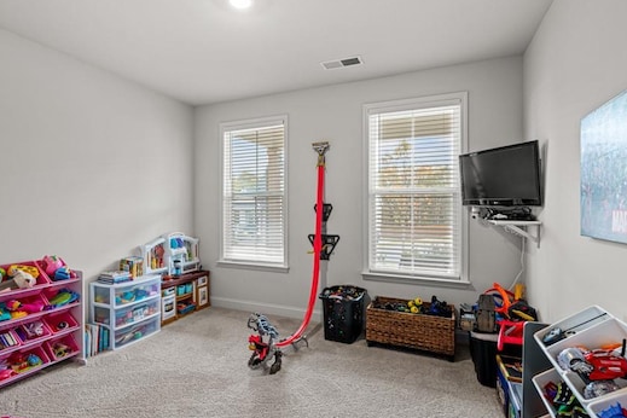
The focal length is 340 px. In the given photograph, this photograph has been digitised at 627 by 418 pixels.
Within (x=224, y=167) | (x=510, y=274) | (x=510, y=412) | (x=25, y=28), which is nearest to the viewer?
(x=510, y=412)

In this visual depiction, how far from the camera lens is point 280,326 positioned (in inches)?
146

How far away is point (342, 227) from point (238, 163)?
5.34 feet

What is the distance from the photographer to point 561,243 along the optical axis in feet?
6.86

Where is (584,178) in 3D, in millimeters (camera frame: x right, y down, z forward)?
(1295, -148, 1694)

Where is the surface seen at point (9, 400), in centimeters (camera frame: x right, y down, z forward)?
(-206, 130, 221)

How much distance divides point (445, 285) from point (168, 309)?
9.80 ft

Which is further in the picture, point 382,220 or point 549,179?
point 382,220

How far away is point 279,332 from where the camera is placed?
3.53 m

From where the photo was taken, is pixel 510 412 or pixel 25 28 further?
pixel 25 28

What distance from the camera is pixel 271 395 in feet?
7.75

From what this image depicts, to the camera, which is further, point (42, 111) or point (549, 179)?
point (42, 111)

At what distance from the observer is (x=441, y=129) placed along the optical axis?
343cm

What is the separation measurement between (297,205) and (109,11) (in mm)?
2478

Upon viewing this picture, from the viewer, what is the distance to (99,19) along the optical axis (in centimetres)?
246

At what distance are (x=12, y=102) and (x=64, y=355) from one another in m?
2.09

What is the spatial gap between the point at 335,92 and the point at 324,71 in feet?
1.23

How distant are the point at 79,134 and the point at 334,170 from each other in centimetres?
254

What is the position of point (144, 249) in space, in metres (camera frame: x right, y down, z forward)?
(-1.88, 0.45, 3.69)

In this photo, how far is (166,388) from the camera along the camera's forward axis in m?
2.43

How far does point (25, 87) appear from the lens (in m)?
2.70

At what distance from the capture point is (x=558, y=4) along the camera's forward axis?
221 cm

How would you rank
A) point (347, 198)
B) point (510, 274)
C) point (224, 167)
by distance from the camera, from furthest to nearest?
point (224, 167) > point (347, 198) > point (510, 274)
